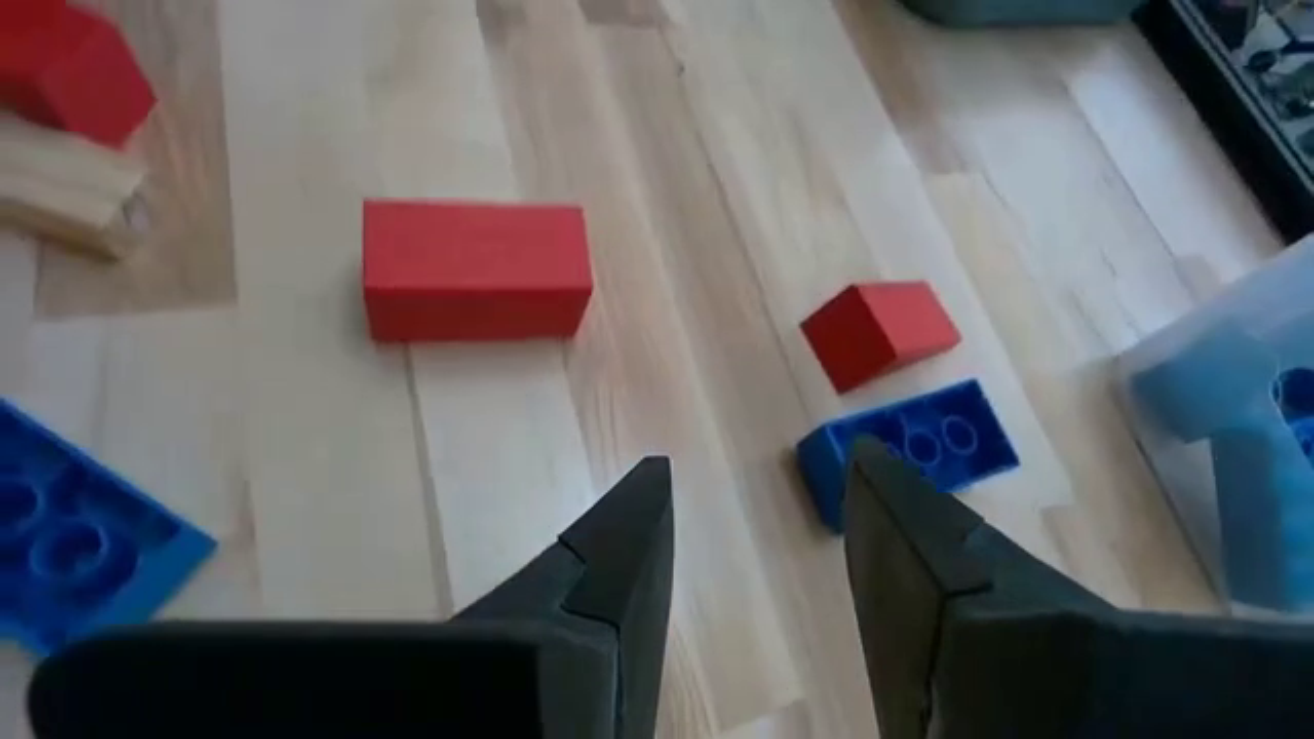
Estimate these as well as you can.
A crop window starts centred on the image; to move it farther from the blue block at pixel (916,444), should it slide right or left?
A) right
B) left
Answer: B) left
Suppose the smaller red block at pixel (879,335) gets flicked horizontally so it leaves the picture as soon as possible. Does it go left or right?
A) right
B) left
Answer: A) right
